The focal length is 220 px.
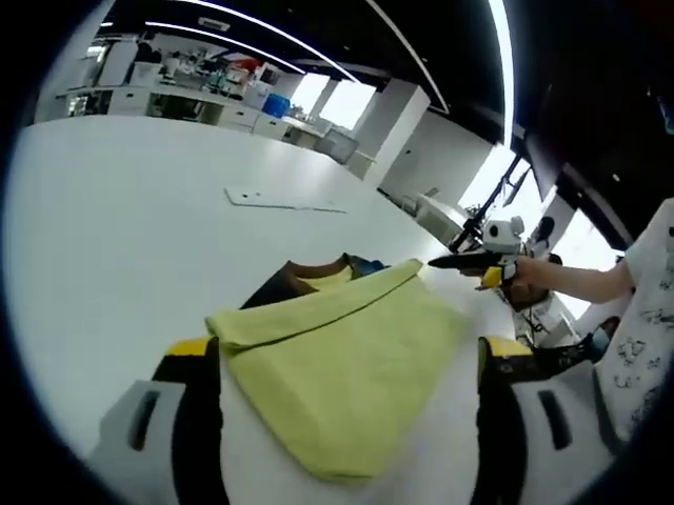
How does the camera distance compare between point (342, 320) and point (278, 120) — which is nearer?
point (342, 320)

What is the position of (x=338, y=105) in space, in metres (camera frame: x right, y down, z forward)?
(-0.231, -3.892, 5.289)

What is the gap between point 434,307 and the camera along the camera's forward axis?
36.7 cm

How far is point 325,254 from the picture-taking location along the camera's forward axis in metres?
0.346

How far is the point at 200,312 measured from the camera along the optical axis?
15.7cm

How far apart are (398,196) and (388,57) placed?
3.232 m

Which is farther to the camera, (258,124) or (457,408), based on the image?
(258,124)

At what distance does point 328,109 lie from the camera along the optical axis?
5.482m

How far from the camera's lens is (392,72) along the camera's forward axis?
142.05 inches

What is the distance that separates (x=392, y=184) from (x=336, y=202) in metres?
4.959

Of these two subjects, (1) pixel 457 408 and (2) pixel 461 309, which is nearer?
(1) pixel 457 408

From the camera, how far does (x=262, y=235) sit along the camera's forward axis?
300 millimetres

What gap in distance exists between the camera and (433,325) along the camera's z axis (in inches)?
12.63

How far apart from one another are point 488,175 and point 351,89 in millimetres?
4207

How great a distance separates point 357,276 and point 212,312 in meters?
0.212

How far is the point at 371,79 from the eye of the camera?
4.520m

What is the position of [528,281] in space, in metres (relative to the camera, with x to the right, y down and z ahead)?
(0.380, 0.075, 0.345)
